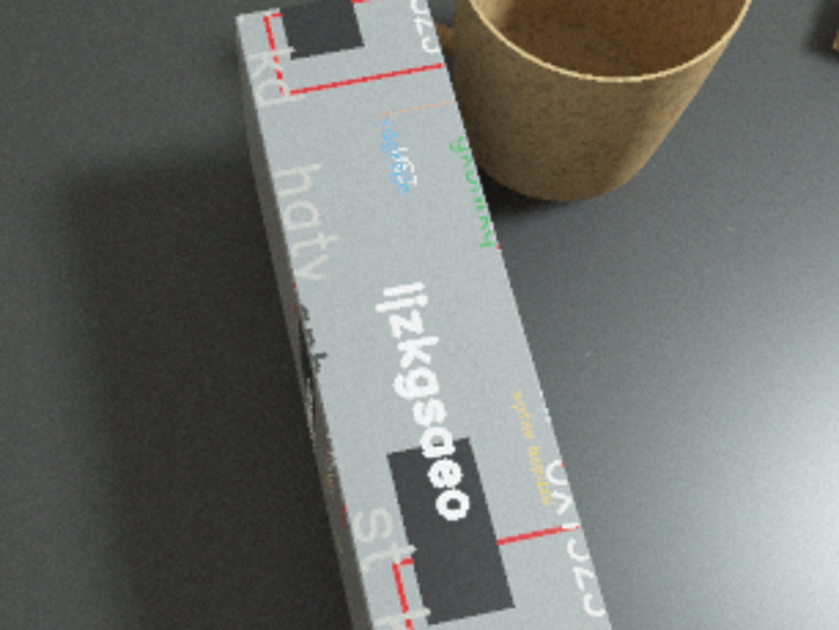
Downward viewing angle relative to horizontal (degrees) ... 66 deg
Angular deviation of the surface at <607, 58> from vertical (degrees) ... 89 deg
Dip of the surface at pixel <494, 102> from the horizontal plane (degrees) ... 85 deg
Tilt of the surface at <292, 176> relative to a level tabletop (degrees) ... 0 deg
